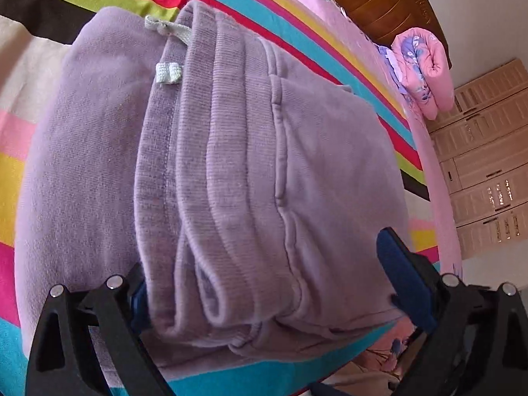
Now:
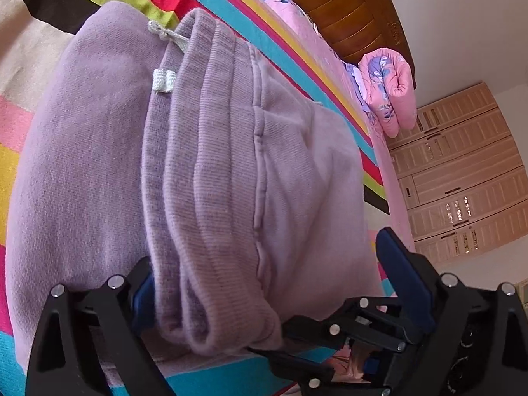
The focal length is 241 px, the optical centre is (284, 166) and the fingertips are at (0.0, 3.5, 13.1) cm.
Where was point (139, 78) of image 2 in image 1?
[136, 77]
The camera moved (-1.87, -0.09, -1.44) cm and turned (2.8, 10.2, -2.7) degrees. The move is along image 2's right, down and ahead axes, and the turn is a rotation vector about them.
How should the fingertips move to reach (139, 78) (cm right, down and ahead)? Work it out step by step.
Same point in image 1: (136, 77)
Lens distortion: too large to triangulate
Depth ≈ 11.3 cm
Right of the camera ≈ -8.3 cm
Down from the camera ≈ -5.0 cm
Offset = (right, down, depth) - fingertips = (-8.3, -5.0, 11.3) - (0.0, 3.5, 13.1) = (-8.3, -8.5, -1.8) cm
If I closed now, would that point be between the fingertips? no
